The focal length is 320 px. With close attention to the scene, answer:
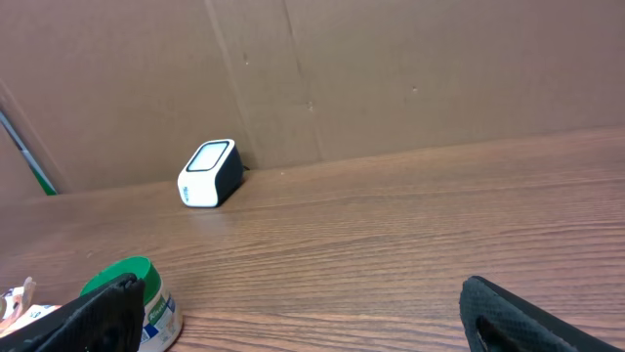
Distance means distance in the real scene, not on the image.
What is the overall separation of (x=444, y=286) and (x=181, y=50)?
2.006 feet

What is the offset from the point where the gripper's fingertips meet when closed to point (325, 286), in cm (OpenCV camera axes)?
(1.8, 8.7, 25.2)

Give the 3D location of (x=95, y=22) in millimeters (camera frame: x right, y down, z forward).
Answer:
(-441, -314, 645)

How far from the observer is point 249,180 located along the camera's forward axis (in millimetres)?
660

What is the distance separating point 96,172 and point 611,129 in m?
1.137

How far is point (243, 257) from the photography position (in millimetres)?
426

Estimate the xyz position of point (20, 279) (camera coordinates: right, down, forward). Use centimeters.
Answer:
(-47.5, 17.1, 51.5)

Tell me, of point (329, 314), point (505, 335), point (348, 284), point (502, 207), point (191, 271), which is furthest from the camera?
point (191, 271)

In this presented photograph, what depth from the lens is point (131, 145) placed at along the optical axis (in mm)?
781

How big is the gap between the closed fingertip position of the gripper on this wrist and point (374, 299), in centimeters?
24.7

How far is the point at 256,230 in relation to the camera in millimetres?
482

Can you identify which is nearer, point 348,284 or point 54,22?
point 348,284

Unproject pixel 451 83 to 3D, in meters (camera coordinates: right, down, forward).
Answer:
(0.241, -0.154, 0.535)

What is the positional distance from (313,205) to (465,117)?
0.311 m

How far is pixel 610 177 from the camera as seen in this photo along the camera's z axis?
39.8 cm

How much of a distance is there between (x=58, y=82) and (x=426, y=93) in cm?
83.4

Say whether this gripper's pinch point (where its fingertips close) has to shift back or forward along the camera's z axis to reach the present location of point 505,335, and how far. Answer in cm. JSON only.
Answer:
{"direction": "back", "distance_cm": 2.0}

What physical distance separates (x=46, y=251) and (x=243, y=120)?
44.1cm

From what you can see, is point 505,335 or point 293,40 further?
point 293,40

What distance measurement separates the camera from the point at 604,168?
1.366 feet

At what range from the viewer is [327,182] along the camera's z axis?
569mm

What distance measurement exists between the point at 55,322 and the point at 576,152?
1.993ft

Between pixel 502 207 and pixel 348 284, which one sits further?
pixel 502 207

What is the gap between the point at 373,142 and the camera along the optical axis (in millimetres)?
616

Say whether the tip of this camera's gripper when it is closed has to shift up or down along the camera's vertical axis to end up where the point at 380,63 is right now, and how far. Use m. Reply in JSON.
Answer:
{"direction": "up", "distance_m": 0.227}

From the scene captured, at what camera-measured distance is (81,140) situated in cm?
82.6

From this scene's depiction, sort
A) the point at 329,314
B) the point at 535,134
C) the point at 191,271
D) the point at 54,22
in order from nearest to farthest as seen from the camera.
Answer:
the point at 329,314 < the point at 191,271 < the point at 535,134 < the point at 54,22
